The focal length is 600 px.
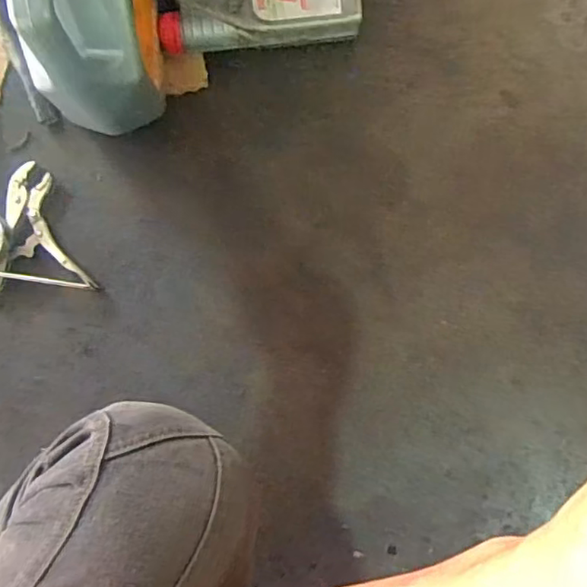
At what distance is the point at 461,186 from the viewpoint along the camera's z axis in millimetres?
743

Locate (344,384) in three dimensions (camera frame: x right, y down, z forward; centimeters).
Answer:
(6.2, 11.2, 74.6)

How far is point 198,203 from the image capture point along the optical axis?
728 millimetres

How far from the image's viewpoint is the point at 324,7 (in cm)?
68.3

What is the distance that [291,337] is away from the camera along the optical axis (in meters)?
0.742

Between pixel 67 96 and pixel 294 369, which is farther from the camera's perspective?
pixel 294 369

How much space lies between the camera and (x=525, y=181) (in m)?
0.749

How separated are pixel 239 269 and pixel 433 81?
328 mm

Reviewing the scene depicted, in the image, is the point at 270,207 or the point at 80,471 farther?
the point at 270,207

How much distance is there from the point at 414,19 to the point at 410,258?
0.288 m

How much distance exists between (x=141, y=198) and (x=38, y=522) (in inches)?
18.48

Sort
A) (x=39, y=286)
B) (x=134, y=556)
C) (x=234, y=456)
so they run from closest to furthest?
(x=134, y=556)
(x=234, y=456)
(x=39, y=286)

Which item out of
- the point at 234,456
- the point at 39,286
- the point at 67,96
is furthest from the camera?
the point at 39,286

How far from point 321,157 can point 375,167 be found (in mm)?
66

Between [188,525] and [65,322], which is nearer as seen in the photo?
[188,525]

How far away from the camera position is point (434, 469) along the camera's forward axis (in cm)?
72.9

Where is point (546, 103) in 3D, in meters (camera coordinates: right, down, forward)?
(0.303, -0.229, 0.753)

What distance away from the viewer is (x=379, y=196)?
0.739m

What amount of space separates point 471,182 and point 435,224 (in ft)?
0.221

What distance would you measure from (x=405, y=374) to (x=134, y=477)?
47.7cm

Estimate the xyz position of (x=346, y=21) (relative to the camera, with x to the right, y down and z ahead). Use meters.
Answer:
(0.058, -0.306, 0.685)

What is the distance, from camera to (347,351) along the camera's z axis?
29.41 inches

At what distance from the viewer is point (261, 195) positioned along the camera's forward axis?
0.725 meters
